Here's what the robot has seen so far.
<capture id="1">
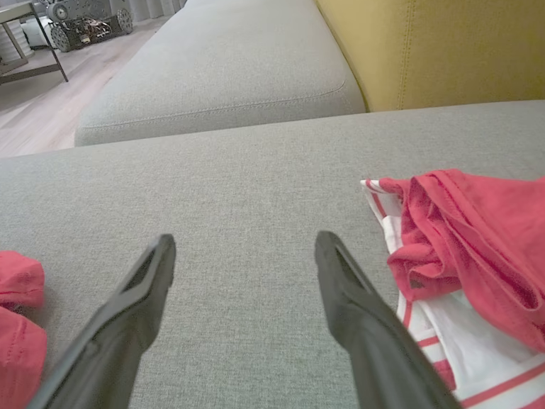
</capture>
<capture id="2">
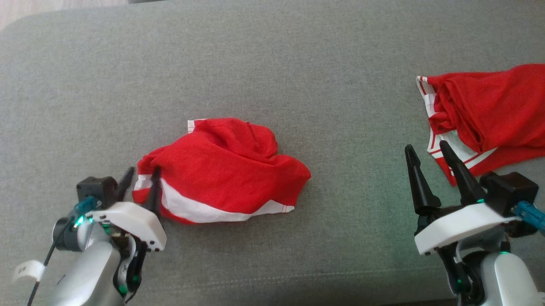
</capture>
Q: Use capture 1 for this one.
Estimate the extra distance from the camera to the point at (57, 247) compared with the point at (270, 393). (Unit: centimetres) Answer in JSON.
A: {"estimate_cm": 10.5}
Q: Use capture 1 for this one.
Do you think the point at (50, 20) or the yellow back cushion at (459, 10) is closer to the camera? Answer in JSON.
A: {"estimate": "yellow back cushion at (459, 10)"}
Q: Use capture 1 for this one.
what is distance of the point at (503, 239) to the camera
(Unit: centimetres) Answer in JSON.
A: {"estimate_cm": 19.5}
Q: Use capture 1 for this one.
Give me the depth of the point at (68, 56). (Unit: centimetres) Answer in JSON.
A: {"estimate_cm": 269.4}
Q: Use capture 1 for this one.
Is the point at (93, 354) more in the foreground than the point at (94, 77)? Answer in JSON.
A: {"estimate": true}
